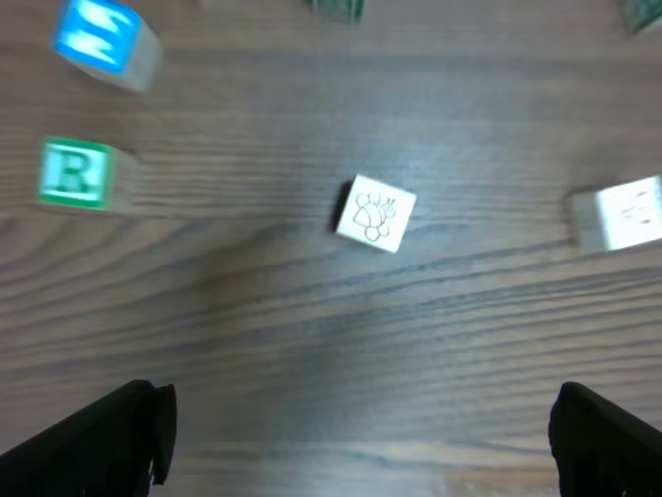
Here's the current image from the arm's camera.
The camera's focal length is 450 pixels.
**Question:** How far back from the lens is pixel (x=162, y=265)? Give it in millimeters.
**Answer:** 239 mm

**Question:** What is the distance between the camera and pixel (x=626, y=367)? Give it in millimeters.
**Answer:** 248 mm

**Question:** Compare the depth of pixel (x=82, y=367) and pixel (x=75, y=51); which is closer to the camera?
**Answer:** Pixel (x=75, y=51)

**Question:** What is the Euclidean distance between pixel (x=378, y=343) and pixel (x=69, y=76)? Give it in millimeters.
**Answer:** 214 mm

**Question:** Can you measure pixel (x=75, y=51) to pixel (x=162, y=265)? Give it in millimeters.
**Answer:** 107 mm

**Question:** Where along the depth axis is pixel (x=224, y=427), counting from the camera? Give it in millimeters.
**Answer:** 242 mm

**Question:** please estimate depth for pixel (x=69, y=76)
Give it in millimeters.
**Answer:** 235 mm

